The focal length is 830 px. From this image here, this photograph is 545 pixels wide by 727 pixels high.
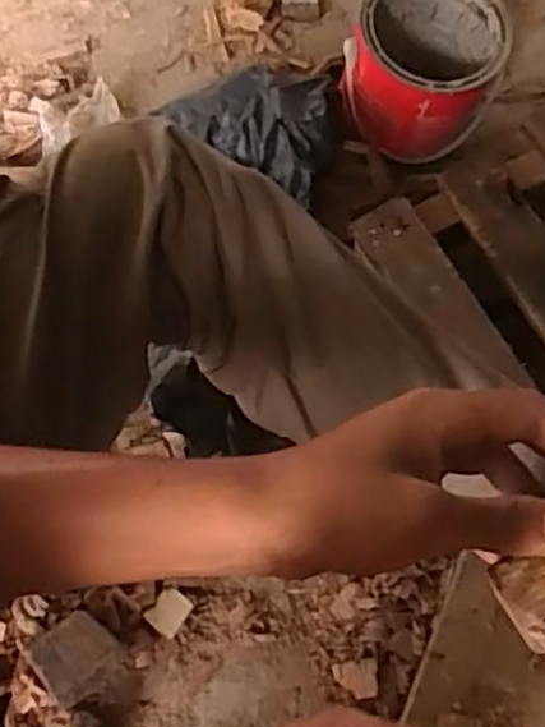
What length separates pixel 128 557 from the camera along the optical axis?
1.079 feet

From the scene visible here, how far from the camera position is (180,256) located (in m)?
0.48

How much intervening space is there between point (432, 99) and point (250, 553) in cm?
61.4

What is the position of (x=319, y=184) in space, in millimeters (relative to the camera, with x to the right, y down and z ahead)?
(55, -206, 955)

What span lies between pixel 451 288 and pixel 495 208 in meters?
0.10

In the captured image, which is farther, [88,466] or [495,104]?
[495,104]

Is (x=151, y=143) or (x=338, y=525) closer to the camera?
(x=338, y=525)

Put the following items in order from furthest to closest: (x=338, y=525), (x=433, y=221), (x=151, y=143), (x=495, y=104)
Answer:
(x=495, y=104)
(x=433, y=221)
(x=151, y=143)
(x=338, y=525)

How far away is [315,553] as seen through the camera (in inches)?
12.28

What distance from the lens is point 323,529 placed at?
306 mm

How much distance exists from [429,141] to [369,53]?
123mm

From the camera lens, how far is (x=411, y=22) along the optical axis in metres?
0.91

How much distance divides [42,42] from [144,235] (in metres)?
0.67

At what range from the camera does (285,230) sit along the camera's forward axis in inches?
20.02

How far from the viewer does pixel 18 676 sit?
707mm

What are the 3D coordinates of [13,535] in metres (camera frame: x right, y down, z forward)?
(-0.104, 0.069, 0.336)

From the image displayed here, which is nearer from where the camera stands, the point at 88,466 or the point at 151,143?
the point at 88,466

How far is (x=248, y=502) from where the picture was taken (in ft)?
1.02

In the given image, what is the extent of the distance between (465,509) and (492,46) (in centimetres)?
72.0

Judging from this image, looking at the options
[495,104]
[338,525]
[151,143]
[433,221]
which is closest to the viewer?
[338,525]

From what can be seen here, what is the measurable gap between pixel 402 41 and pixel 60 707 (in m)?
0.77

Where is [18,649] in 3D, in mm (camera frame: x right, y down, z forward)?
(-215, 242, 710)

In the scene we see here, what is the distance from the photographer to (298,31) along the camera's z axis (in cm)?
101.9
